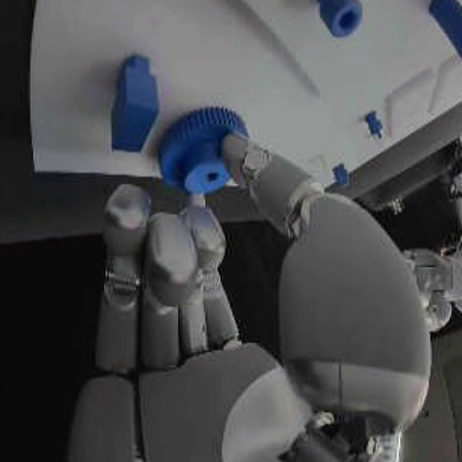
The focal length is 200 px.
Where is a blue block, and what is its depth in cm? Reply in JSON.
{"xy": [135, 109], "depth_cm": 5.8}
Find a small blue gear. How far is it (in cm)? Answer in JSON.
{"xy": [190, 153], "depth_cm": 11.7}
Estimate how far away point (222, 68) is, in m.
0.09
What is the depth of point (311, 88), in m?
0.12
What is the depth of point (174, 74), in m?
0.08
